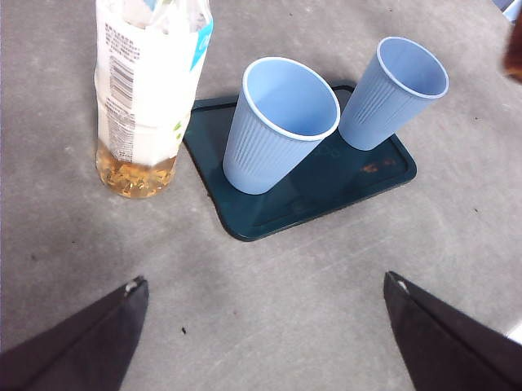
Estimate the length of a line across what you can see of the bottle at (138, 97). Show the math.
Actual span ~ 6.1 cm
Edge pixels: (97, 97), (194, 99)
Span in the image = sqrt((194 - 97)**2 + (99 - 97)**2) = 97 px
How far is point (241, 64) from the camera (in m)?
0.466
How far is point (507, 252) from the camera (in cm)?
46.9
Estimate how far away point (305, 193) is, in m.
0.395
